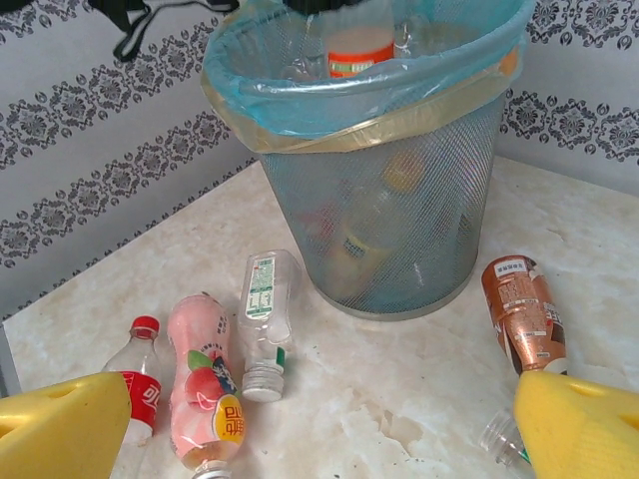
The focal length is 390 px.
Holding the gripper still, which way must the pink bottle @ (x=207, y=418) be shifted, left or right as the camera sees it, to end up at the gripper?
Right.
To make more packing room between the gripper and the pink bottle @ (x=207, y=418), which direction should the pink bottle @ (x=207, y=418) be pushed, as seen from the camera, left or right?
Left.
